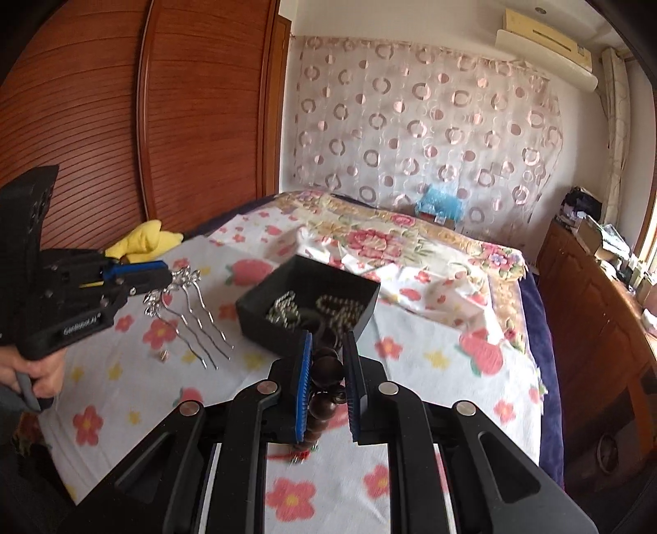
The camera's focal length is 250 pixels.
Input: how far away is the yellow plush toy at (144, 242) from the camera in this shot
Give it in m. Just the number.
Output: 0.563
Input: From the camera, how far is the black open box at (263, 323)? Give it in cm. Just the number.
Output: 25.5
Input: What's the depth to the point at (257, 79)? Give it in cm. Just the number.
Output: 97.5
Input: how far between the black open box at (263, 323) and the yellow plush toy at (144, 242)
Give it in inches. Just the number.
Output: 21.9
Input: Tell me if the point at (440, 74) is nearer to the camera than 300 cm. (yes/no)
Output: yes
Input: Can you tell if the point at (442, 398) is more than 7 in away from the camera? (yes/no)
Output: yes
